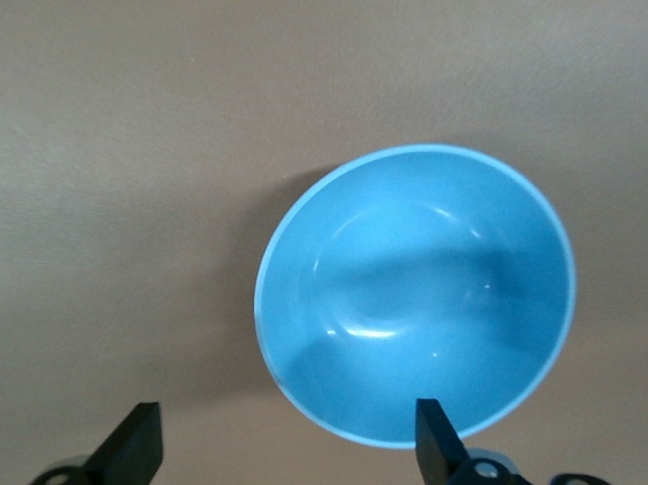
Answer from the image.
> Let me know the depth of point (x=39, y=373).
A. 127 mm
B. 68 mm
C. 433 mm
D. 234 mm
D. 234 mm
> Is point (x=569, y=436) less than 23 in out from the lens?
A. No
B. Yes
B. Yes
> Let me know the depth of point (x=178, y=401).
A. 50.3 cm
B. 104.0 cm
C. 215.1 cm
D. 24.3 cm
D. 24.3 cm
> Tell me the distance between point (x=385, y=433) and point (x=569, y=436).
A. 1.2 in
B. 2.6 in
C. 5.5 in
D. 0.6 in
C. 5.5 in
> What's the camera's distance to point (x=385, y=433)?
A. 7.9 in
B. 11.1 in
A. 7.9 in
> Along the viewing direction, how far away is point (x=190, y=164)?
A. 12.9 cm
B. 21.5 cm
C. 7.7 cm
B. 21.5 cm
